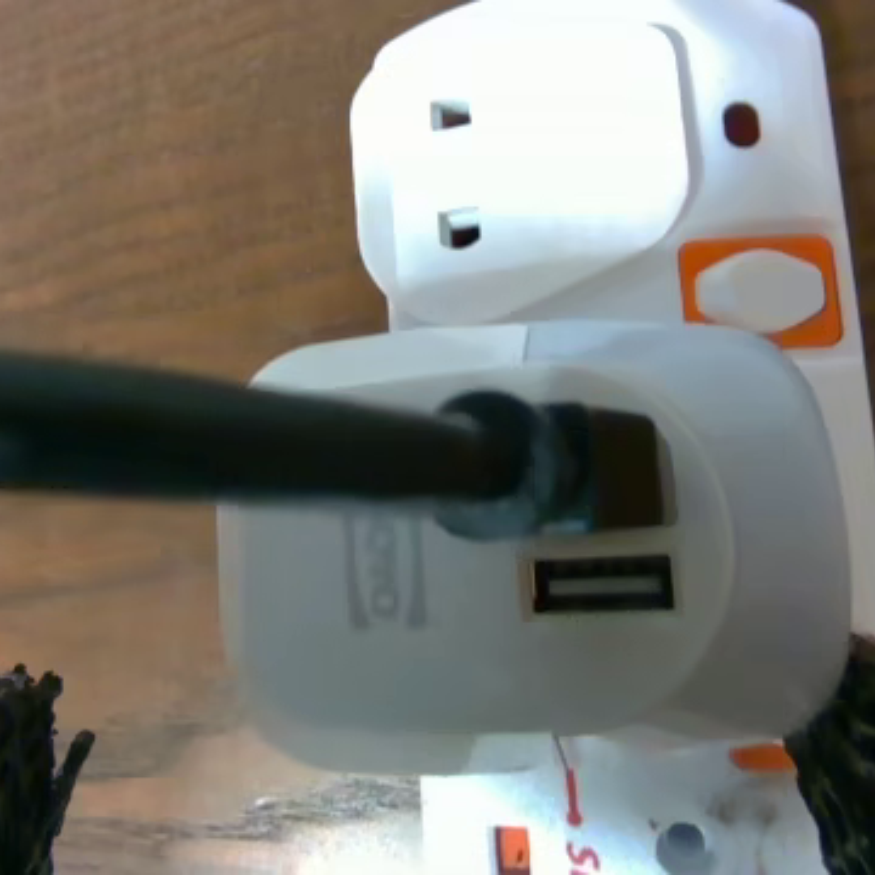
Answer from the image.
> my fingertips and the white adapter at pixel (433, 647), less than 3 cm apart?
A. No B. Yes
B
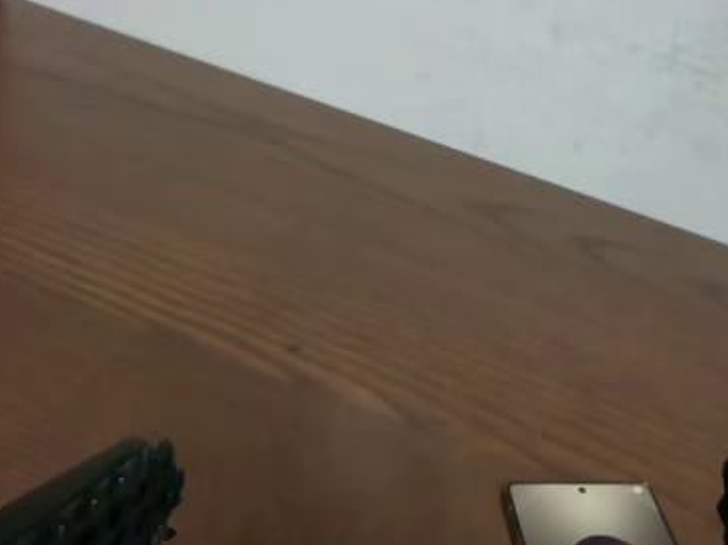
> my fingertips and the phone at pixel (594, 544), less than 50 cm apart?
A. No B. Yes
B
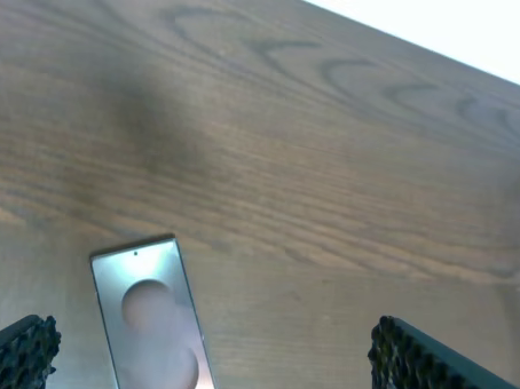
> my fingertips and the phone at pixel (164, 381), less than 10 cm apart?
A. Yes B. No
B
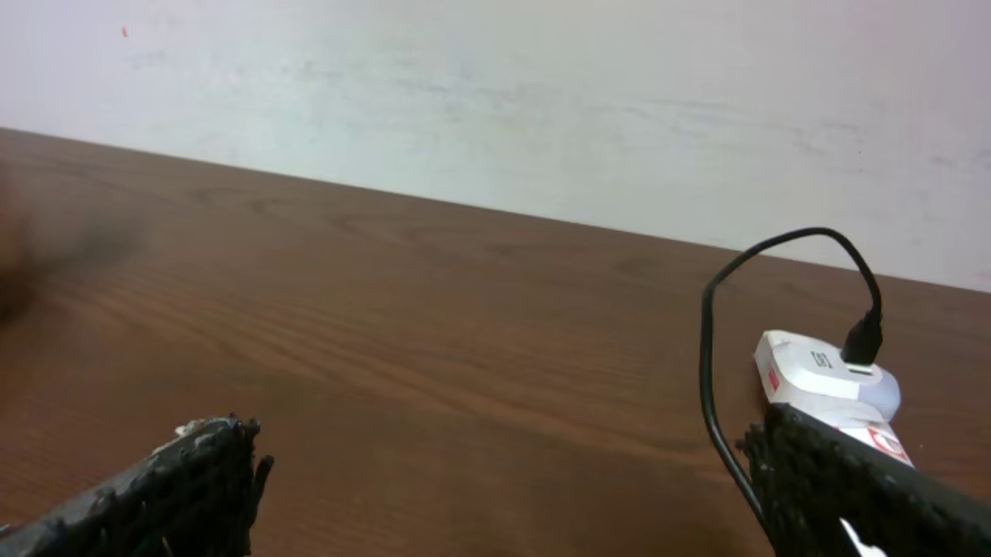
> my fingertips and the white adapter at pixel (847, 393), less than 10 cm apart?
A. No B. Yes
A
